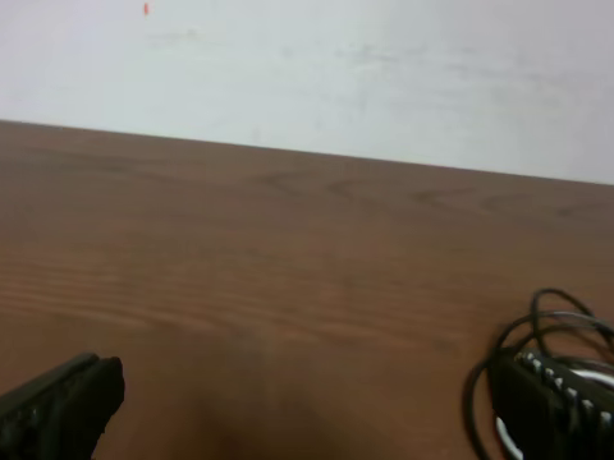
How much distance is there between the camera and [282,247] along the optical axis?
0.417 metres

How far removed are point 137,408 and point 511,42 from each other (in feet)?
1.885

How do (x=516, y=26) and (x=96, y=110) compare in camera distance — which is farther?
(x=96, y=110)

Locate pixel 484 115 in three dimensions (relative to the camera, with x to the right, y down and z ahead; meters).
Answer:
(0.249, -0.161, 0.579)

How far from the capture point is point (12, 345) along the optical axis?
0.957 ft

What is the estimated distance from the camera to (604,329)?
0.360 meters

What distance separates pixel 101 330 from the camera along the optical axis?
31.1 cm

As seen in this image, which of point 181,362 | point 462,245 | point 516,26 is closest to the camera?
point 181,362

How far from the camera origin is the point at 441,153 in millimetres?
612

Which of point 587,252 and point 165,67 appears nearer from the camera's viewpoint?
point 587,252

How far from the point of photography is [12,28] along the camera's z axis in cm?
52.2

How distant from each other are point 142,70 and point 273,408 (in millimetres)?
469

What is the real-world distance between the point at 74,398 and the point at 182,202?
1.331ft

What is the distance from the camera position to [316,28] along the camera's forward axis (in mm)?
518

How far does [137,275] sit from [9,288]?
0.097 m

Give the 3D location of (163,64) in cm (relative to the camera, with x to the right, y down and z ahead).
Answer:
(-18.8, -21.7, 54.3)

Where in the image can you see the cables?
(591,348)

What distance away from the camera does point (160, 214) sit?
1.453 feet
